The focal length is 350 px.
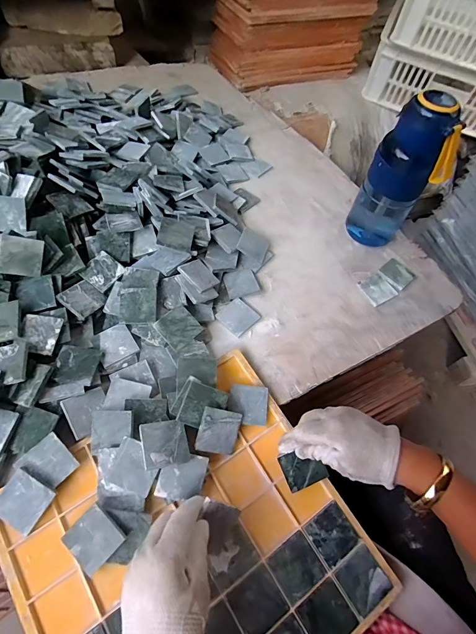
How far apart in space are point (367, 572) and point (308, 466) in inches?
4.82

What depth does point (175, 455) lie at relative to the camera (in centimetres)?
37.9

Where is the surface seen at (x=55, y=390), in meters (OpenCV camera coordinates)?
(-0.216, 0.088, 0.413)

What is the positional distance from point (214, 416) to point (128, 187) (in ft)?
1.253

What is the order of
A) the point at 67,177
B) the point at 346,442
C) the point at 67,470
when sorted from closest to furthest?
the point at 346,442 → the point at 67,470 → the point at 67,177

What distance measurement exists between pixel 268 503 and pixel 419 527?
196 millimetres

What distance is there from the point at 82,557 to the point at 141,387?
178mm

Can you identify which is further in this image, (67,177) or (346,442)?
(67,177)

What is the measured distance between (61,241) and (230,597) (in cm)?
49.2

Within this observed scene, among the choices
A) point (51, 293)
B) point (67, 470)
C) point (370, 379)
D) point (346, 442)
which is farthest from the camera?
point (370, 379)

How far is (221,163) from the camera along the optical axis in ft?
2.206

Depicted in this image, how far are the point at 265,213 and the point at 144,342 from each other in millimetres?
323

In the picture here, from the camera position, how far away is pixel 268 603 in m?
0.356

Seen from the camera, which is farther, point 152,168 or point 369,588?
point 152,168

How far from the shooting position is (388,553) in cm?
41.0

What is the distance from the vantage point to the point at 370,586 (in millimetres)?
370

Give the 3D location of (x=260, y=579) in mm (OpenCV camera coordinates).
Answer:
(23, 274, 363)

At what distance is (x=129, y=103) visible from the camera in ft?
2.531

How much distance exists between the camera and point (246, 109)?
80.5cm

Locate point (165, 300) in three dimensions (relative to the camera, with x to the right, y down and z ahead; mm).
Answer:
(-102, -23, 491)

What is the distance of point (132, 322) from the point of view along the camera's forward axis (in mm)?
472

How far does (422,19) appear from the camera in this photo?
72.1cm

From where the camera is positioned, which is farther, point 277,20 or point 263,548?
point 277,20
